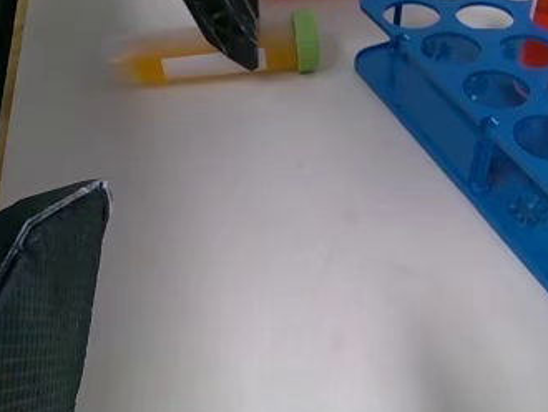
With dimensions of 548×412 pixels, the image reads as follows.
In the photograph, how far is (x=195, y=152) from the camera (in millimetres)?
319

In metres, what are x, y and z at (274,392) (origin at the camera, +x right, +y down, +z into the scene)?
(0.000, 0.064, 0.232)

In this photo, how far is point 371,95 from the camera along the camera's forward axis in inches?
13.49

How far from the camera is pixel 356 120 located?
32.9cm

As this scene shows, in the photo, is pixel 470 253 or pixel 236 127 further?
pixel 236 127

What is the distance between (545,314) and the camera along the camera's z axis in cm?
24.8

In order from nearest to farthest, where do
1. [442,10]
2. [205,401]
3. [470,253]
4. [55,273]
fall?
[55,273] → [205,401] → [470,253] → [442,10]

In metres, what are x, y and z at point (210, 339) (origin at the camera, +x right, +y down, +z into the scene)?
(-0.024, 0.049, 0.247)

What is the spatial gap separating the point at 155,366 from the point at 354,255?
90mm

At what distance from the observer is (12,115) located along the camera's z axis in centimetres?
35.1

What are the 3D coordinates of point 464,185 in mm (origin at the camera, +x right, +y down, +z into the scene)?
(84, -9, 287)

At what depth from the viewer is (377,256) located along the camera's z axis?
0.886ft

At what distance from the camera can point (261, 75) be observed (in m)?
0.36

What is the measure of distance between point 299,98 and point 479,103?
97 mm

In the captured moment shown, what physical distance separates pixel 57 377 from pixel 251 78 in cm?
29.1

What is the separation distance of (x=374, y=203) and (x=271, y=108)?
82mm

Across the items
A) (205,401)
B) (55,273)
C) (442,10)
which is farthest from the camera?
(442,10)

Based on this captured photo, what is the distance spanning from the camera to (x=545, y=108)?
0.26 meters

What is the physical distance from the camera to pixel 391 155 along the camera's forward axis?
31.1 centimetres

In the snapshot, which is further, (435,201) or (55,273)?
(435,201)

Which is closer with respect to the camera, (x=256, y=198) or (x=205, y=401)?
(x=205, y=401)

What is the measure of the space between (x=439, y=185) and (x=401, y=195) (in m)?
0.02
